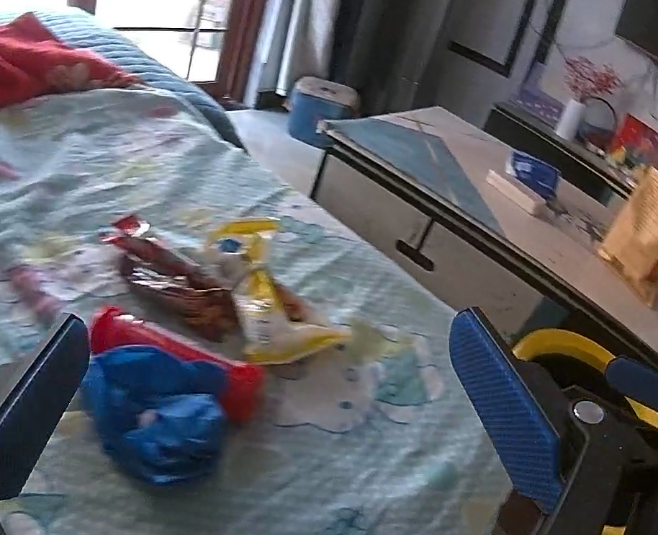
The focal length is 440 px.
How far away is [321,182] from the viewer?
1065mm

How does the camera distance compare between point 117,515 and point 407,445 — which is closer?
point 117,515

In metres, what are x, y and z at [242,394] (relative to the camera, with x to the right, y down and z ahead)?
(-0.042, 0.066, 0.219)

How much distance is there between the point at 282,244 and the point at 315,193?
74.6 cm

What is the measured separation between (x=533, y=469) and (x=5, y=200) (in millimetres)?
360

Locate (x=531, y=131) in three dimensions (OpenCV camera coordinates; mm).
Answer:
(963, -587, 1848)

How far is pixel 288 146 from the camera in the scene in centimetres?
191.8

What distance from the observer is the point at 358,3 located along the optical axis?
1909 mm

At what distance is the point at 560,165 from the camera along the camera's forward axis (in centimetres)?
182.2

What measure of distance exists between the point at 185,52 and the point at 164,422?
2.038 metres

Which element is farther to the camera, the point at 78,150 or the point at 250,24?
the point at 250,24

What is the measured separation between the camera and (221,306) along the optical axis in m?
0.268

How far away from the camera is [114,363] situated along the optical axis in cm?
19.7

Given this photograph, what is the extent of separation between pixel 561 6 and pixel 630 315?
192.7 cm

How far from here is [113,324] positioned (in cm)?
21.6

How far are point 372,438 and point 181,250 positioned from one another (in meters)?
0.187

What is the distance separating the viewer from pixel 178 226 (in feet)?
1.102

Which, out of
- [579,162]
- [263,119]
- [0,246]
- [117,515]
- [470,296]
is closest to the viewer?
[117,515]

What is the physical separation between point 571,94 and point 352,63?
1.187m

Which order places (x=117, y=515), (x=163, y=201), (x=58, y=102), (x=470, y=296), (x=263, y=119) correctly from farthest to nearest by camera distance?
1. (x=263, y=119)
2. (x=470, y=296)
3. (x=58, y=102)
4. (x=163, y=201)
5. (x=117, y=515)

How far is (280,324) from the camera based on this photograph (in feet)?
0.854

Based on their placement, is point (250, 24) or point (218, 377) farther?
point (250, 24)

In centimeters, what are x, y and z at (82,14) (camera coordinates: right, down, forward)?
(-74.6, -76.3, 104.5)
